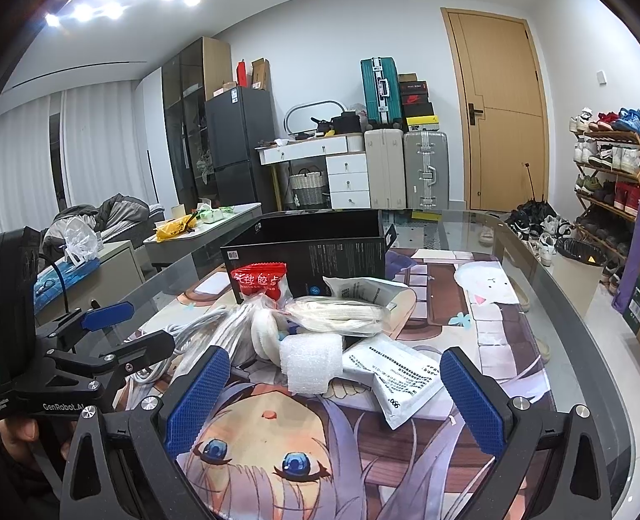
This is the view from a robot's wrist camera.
please estimate depth for the spot at (395,75)
(in m) No need to be exact.
Answer:
1.6
what is distance between the spot at (438,404) and the spot at (395,75)
(in m) No need to be exact.
Answer:
2.2
The spot at (143,332) vs the spot at (394,410), which is nearer the lens?
Answer:
spot at (394,410)
Is the gap between the camera and the spot at (438,404) smaller than 0.3 m?
Answer:
yep
Could you check which is nearer to the camera, the spot at (202,168) or the spot at (412,150)?
Answer:
spot at (412,150)
How far back from the lens is the spot at (211,205)? (in m) No need to be exact.
Answer:
2.7
Give the 3D distance separating the spot at (394,410) and the spot at (412,150). (in m) No need to be exact.
Answer:
2.0
